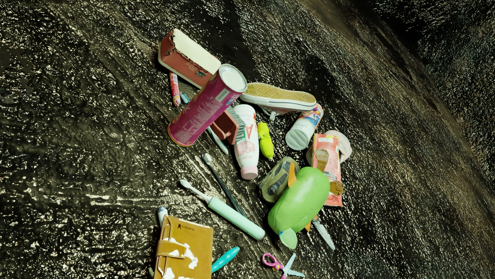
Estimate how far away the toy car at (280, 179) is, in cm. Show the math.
Edges: (295, 160), (262, 197)
Physical size parallel to the image plane ≈ 12.5 cm
Size in the image = √((295 − 262)² + (197 − 160)²) = 50 px
Focal length ≈ 350 px
Distance from the camera = focal length × physical size ÷ size in the image = 350 × 12.5 ÷ 50 = 87.5 cm
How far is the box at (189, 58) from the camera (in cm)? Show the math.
Edges: (162, 40), (210, 77)
Physical size parallel to the image plane ≈ 15.8 cm
Size in the image = √((210 − 162)² + (77 − 40)²) = 61 px
Distance from the camera = focal length × physical size ÷ size in the image = 350 × 15.8 ÷ 61 = 90.7 cm
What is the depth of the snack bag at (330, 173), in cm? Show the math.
Edges: (323, 134), (329, 205)
Physical size parallel to the image plane ≈ 21.1 cm
Size in the image = √((329 − 323)² + (205 − 134)²) = 71 px
Distance from the camera = focal length × physical size ÷ size in the image = 350 × 21.1 ÷ 71 = 104.0 cm
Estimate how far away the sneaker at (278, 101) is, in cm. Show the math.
Edges: (240, 95), (311, 110)
Physical size parallel to the image plane ≈ 21.9 cm
Size in the image = √((311 − 240)² + (110 − 95)²) = 73 px
Distance from the camera = focal length × physical size ÷ size in the image = 350 × 21.9 ÷ 73 = 105.0 cm
